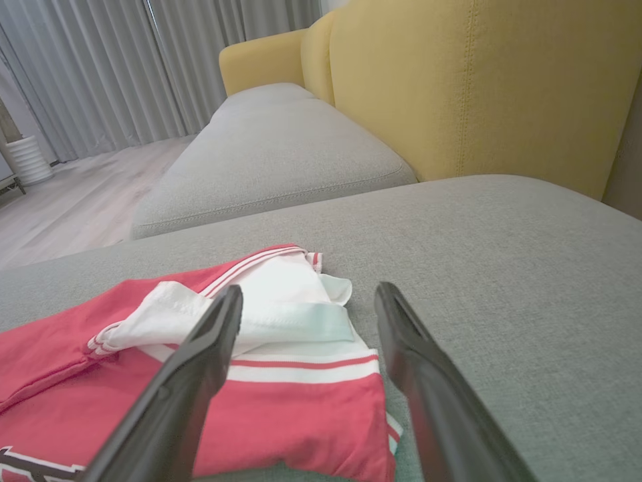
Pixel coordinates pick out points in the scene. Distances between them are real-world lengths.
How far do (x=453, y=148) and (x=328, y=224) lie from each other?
0.32 m

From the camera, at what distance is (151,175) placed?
2.25 m

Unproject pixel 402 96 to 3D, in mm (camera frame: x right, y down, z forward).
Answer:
(162, -287, 688)

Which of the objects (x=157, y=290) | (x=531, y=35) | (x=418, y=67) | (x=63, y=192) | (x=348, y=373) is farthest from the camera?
(x=63, y=192)

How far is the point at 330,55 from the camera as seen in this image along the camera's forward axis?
1448 millimetres

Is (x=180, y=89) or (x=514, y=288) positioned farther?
(x=180, y=89)

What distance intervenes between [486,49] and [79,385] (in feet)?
1.92

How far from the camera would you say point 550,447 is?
144 millimetres

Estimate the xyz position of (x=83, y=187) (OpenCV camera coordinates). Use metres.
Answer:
(-1.707, -0.385, 2.295)

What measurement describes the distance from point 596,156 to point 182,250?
656 millimetres

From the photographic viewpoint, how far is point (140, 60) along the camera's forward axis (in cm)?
312.9

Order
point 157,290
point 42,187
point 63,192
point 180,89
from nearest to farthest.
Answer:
point 157,290 → point 63,192 → point 42,187 → point 180,89

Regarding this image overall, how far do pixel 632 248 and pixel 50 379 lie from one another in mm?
423

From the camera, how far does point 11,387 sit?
0.604 feet

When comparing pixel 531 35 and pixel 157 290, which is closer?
pixel 157 290

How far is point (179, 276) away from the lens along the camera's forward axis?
257 mm

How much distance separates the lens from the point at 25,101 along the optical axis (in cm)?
309.6

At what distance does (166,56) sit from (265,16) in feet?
3.30

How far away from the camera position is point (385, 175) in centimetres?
60.5

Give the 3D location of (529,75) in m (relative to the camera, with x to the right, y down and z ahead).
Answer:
(0.292, -0.231, 0.487)

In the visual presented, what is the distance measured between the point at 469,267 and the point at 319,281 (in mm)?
120

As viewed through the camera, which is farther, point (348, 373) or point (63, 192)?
point (63, 192)

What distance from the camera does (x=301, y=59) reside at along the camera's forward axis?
2517 millimetres
